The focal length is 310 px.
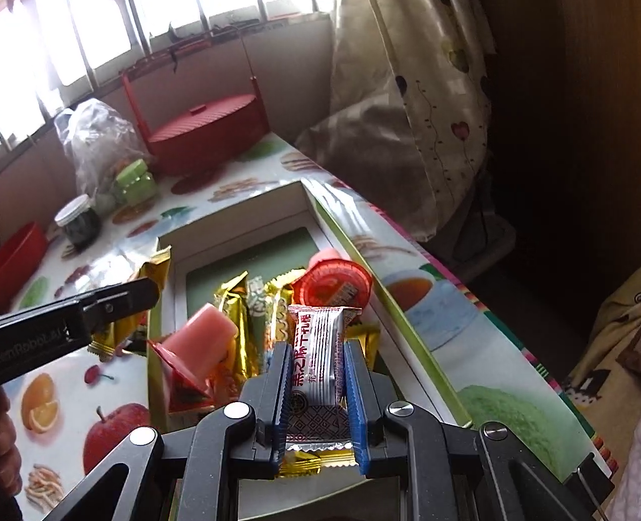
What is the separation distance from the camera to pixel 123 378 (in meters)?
0.20

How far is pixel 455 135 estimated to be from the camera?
543mm

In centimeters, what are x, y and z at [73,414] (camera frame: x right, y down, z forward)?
(-20.7, 12.7, 17.3)

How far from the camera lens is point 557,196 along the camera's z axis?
2.057 ft

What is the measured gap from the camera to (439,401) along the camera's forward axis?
0.14 m

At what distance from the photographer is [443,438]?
64mm

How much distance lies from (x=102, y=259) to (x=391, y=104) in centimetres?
58.4

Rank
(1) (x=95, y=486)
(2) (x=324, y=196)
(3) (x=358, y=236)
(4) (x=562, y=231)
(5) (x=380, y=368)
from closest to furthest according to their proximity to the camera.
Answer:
1. (1) (x=95, y=486)
2. (5) (x=380, y=368)
3. (3) (x=358, y=236)
4. (2) (x=324, y=196)
5. (4) (x=562, y=231)

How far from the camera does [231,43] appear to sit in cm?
55.3

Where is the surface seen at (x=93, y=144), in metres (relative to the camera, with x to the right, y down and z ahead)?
(-0.392, -0.206, 0.404)

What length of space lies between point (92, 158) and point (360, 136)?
0.52m

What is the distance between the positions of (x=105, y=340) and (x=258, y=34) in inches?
28.19

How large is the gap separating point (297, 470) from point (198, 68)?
721 millimetres

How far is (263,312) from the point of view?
0.20 metres

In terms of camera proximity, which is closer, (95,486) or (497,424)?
(95,486)

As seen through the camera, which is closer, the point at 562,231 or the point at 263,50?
the point at 263,50

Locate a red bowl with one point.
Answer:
(10, 270)

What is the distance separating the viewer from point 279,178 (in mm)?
371
